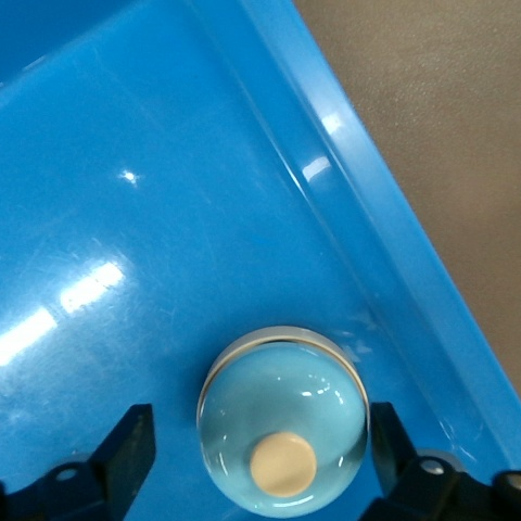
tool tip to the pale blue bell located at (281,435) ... 4 centimeters
